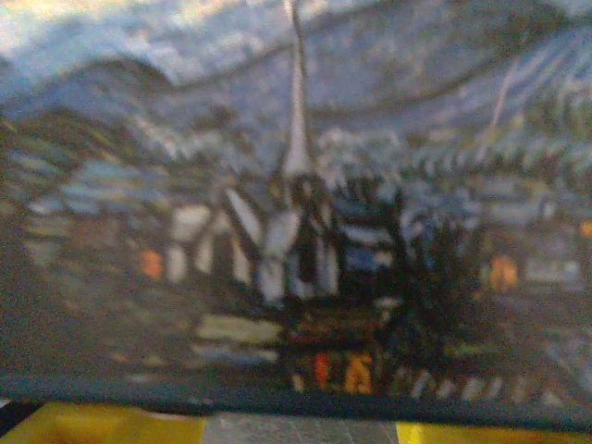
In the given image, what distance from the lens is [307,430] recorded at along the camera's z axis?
0.338 feet

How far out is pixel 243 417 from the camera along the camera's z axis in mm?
105
